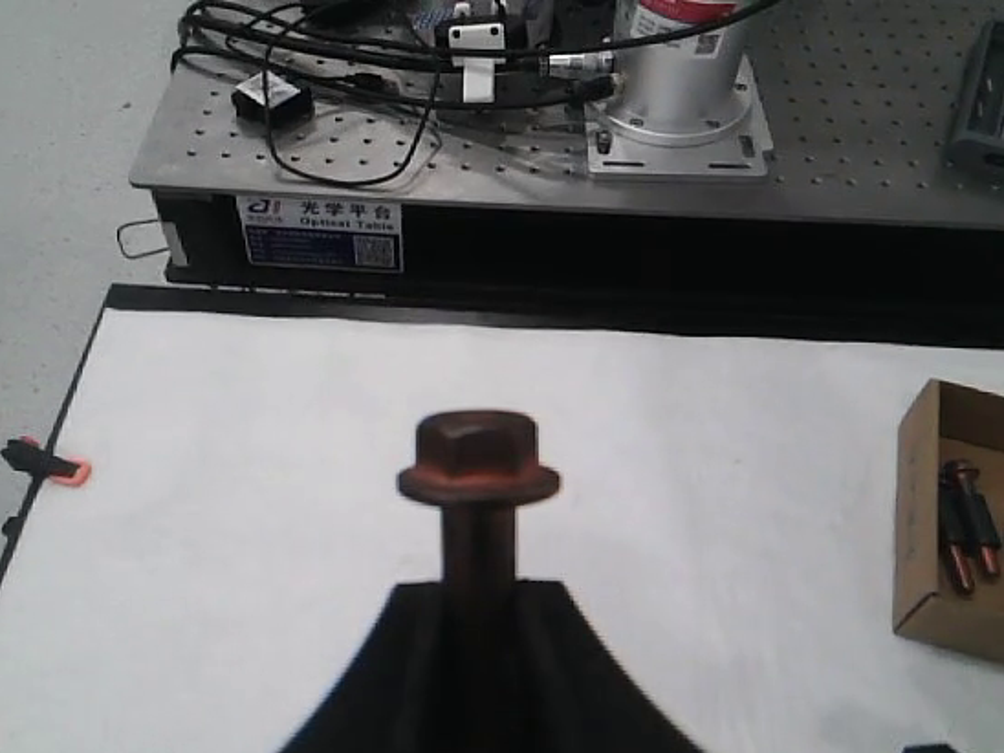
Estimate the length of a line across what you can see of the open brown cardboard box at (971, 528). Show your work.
Physical span ~ 15.6 cm
Opposite edges: (971, 387), (971, 656)
Span in pixels = 656 - 387 = 269 px
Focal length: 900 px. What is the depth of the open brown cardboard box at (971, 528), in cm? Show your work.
Distance = focal length * physical span / span in pixels = 900 * 15.6 / 269 = 52.2 cm
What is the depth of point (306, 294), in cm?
68.0
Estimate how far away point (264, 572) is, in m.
0.513
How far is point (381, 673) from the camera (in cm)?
9.1
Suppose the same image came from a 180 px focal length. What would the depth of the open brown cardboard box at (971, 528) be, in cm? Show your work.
Distance = focal length * physical span / span in pixels = 180 * 15.6 / 269 = 10.4 cm
